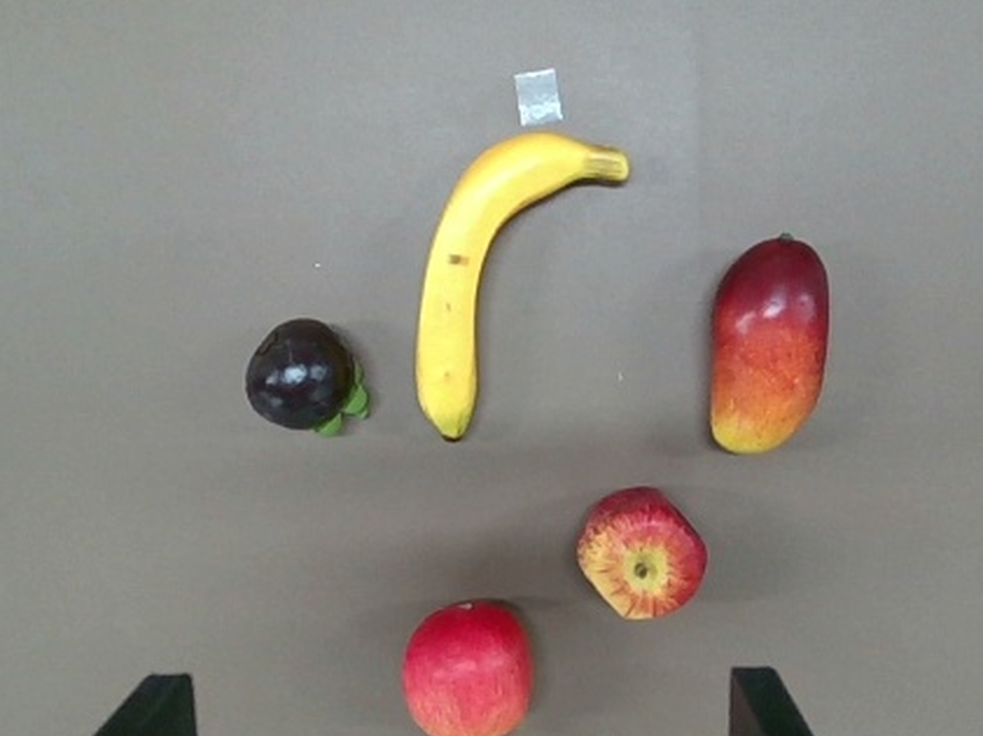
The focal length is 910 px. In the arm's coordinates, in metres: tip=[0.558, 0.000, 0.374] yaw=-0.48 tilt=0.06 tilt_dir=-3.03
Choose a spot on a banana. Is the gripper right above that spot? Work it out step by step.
Banana: at (531, 164)
Spot straight below the gripper: (540, 375)
Offset right in the image ~ -0.002 m
Offset up in the image ~ 0.122 m
Image right, in the arm's axes = (cos(yaw), sin(yaw)) = (cos(-0.48), sin(-0.48)) = (0.887, -0.462)
Image up, in the arm's axes = (-sin(yaw), cos(yaw)) = (0.462, 0.887)
Move = offset right * image right + offset up * image up = -0.002 * (0.887, -0.462) + 0.122 * (0.462, 0.887) = (0.055, 0.109) m
Target = tip + move = (0.558, 0.000) + (0.055, 0.109) = (0.613, 0.109) m
Length of the move = sqrt(0.055**2 + 0.109**2) = 0.122 m
Lined up (within 0.02 m)? 0.122 >= 0.02, so no
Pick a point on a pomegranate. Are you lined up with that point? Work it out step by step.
Pomegranate: at (468, 664)
Spot straight below the gripper: (540, 375)
Offset right in the image ~ -0.040 m
Offset up in the image ~ -0.150 m
Image right, in the arm's axes = (cos(yaw), sin(yaw)) = (cos(-0.48), sin(-0.48)) = (0.887, -0.462)
Image up, in the arm's axes = (-sin(yaw), cos(yaw)) = (0.462, 0.887)
Move = offset right * image right + offset up * image up = -0.040 * (0.887, -0.462) + (-0.150) * (0.462, 0.887) = (-0.105, -0.115) m
Target = tip + move = (0.558, 0.000) + (-0.105, -0.115) = (0.453, -0.115) m
Length of the move = sqrt((-0.105)**2 + (-0.115)**2) = 0.156 m
Lined up (within 0.02 m)? 0.156 >= 0.02, so no
